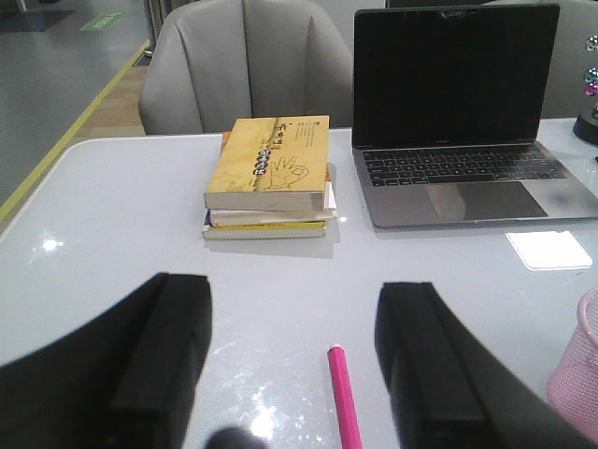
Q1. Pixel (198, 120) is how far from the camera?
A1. Roughly 104.1 cm from the viewpoint.

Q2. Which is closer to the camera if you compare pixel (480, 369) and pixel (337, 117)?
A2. Pixel (480, 369), by the look of it.

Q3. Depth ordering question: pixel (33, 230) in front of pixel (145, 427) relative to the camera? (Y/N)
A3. N

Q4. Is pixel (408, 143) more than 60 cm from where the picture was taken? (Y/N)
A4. Y

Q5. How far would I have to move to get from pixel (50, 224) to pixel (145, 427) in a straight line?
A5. I get 61.9 cm.

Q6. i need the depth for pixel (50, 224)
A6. Close to 61.0 cm.

